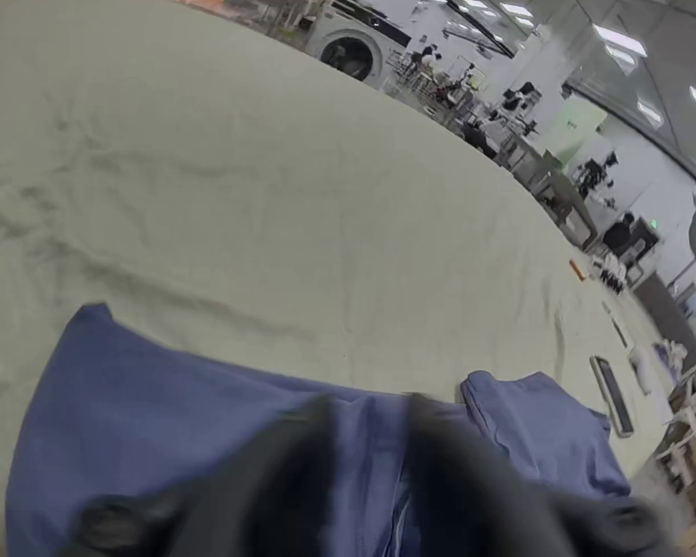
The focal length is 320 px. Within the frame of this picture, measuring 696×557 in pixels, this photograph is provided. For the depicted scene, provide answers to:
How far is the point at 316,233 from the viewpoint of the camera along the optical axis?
0.28 m

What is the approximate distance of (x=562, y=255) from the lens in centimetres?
77.6

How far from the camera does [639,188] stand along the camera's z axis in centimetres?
321.8

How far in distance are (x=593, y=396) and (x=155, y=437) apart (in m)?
0.53

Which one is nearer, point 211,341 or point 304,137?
point 211,341

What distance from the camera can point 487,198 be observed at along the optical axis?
0.69m

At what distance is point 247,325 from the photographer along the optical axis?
18.5cm

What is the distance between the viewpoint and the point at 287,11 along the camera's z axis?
4.687ft

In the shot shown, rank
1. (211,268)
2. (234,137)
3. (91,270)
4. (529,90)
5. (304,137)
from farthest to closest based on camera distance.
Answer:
(529,90) > (304,137) > (234,137) > (211,268) > (91,270)

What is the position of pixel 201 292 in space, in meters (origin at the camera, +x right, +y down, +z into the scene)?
(-0.089, 0.009, 0.181)

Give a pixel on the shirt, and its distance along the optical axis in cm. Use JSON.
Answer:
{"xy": [183, 438], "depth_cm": 9.3}

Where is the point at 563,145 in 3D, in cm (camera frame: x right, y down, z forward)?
(372.6, -228.1, 438.1)

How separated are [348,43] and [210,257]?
212.2 cm

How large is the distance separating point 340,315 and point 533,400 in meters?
0.21

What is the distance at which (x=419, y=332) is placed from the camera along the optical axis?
26.2 centimetres

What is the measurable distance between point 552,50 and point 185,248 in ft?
27.04

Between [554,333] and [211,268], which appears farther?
[554,333]

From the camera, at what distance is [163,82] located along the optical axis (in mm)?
303
